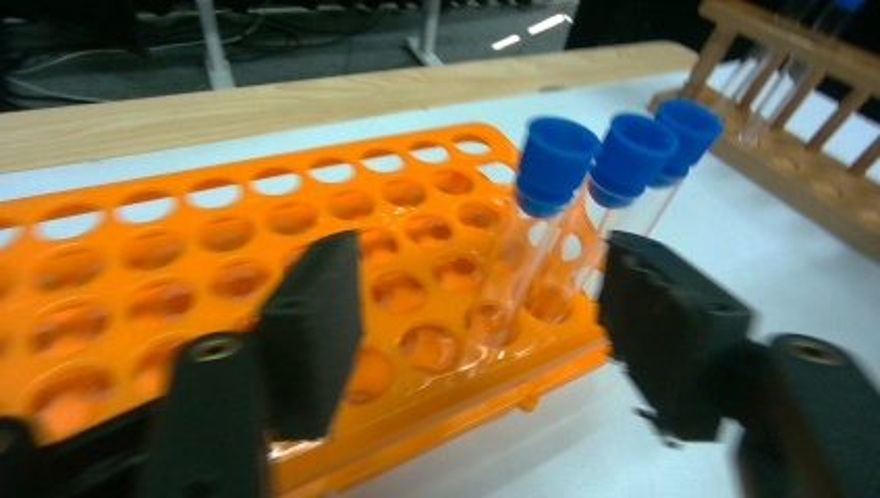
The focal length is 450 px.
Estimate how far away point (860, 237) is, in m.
0.275
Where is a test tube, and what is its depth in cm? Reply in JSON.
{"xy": [563, 146], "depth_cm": 10.0}
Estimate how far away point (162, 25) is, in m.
1.674
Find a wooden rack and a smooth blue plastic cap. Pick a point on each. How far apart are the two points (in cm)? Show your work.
Wooden rack: at (827, 187), depth ≈ 29.9 cm
Smooth blue plastic cap: at (692, 121), depth ≈ 11.3 cm
Difference in the image plane ≈ 19.6 cm
Depth difference = 29.9 − 11.3 = 18.6 cm
Distance = √(difference in the image plane² + depth difference²) = √(19.6² + 18.6²) = 27.0 cm
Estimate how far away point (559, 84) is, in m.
0.425
